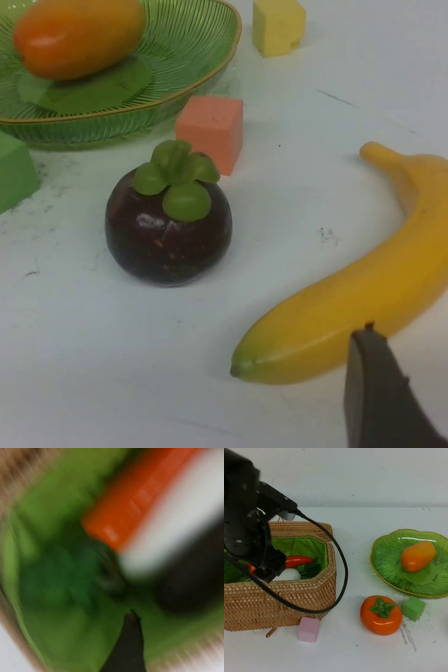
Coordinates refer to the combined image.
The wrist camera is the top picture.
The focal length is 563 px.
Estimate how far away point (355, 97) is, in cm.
42.4
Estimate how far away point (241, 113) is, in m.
0.360
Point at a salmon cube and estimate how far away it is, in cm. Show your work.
Pixel: (210, 132)
Edges: (175, 134), (242, 136)
Apparent size = sqrt((242 - 175)**2 + (136 - 134)**2) = 67 px
Real size ~ 4.4 cm
Distance = focal length * real size / apparent size = 563 * 4.4 / 67 = 37.0 cm
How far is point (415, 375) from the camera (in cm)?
24.9
